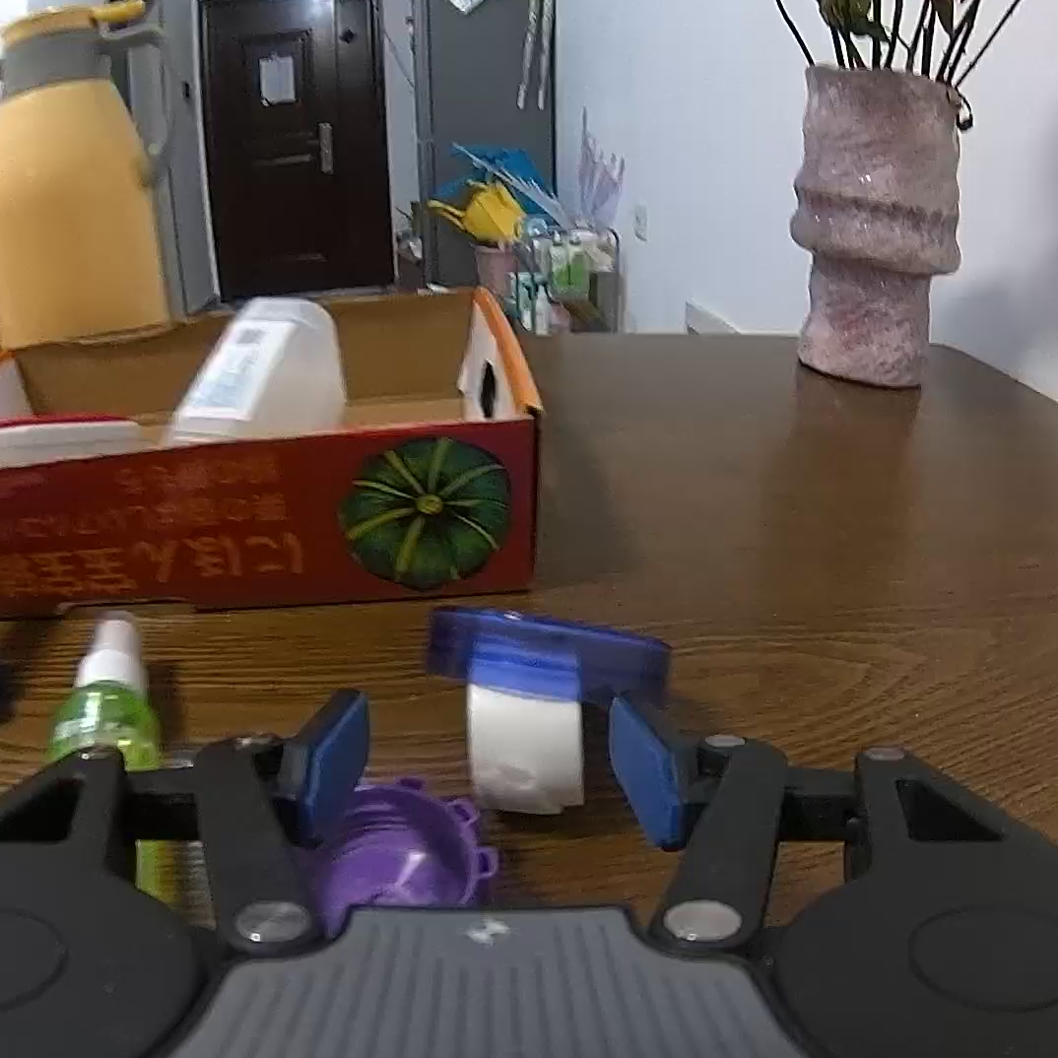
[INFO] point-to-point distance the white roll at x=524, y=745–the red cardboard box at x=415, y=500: 11.1 centimeters
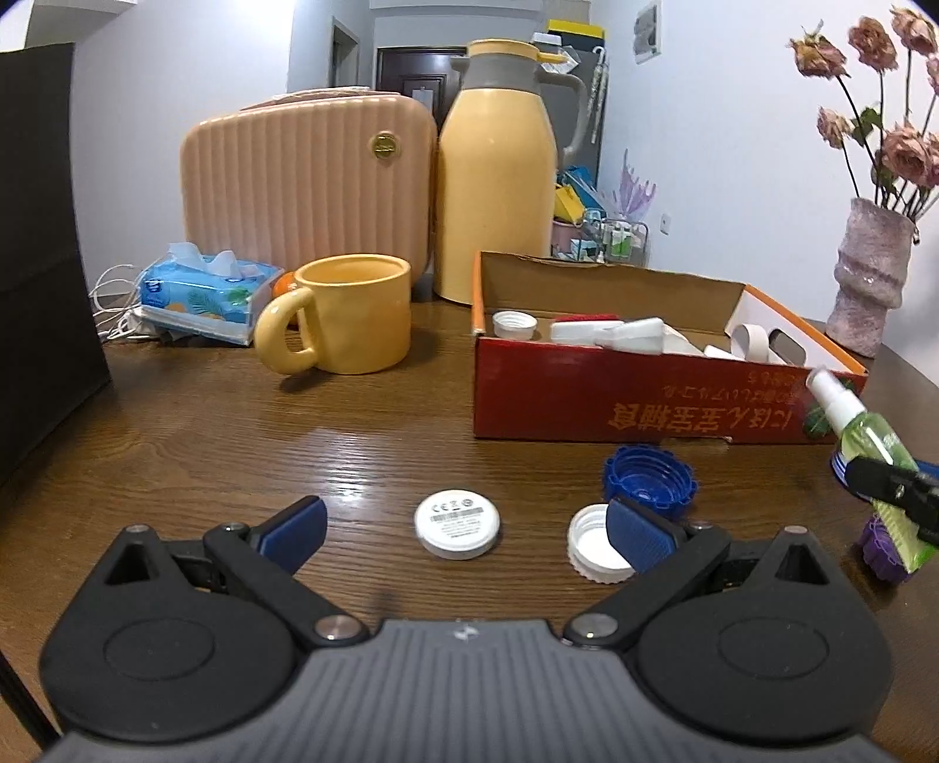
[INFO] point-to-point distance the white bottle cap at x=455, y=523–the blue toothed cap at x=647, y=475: 11.6 centimeters
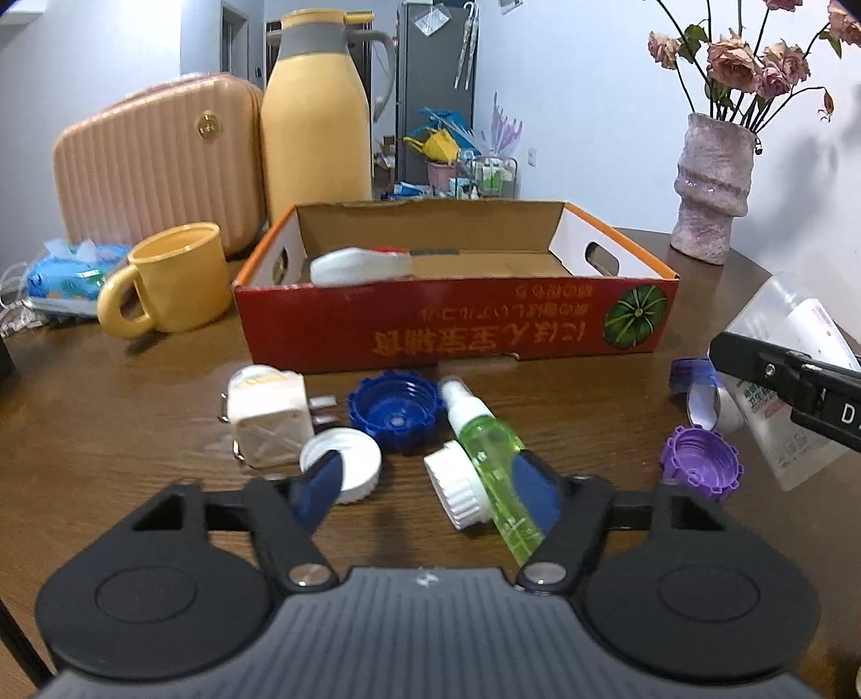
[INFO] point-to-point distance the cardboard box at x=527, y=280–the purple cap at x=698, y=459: 16.0 centimeters
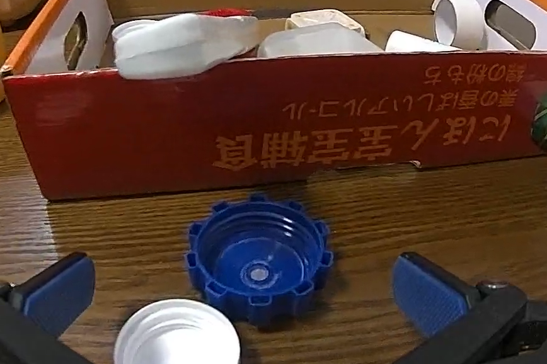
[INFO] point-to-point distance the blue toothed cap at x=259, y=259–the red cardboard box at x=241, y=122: 5.8 centimeters
